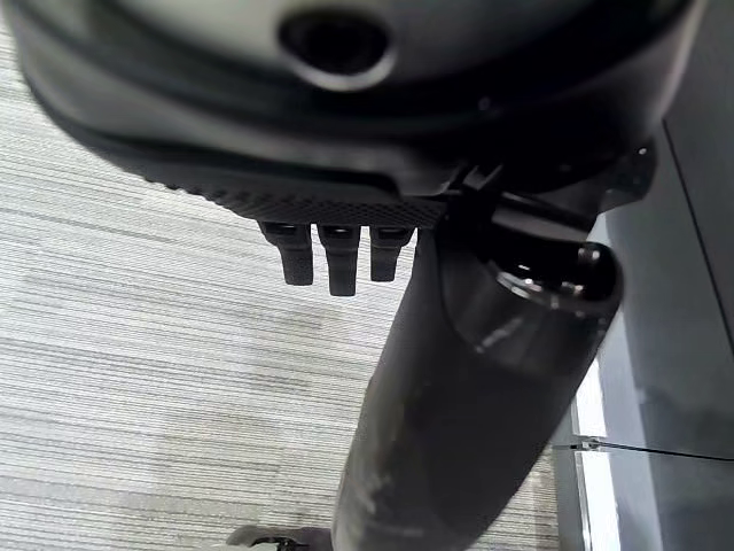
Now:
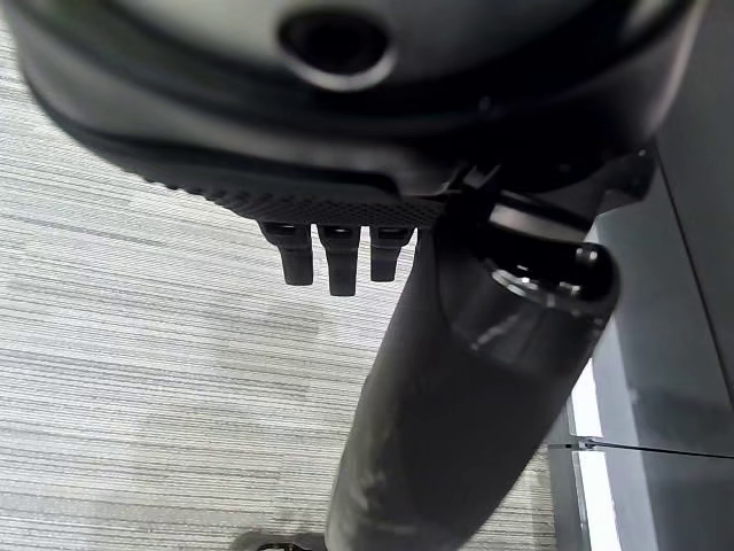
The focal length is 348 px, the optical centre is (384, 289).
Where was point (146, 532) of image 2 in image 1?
[147, 520]
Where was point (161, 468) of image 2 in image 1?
[163, 458]
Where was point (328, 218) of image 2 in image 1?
on the gripper
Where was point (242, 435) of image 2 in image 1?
[243, 428]
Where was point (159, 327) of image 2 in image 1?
[166, 321]
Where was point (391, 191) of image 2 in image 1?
on the gripper
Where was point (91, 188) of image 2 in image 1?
[105, 187]
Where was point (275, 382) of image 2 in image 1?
[277, 377]
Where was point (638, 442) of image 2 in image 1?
[644, 443]
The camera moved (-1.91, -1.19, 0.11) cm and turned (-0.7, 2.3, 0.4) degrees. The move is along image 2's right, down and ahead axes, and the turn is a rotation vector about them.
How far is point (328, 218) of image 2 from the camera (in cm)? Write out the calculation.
Match in image 1: it moves with the camera, so can't triangulate
Estimated depth ≈ 8.4 cm
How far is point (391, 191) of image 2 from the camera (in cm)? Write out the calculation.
Match in image 1: it moves with the camera, so can't triangulate
Estimated depth ≈ 7.0 cm
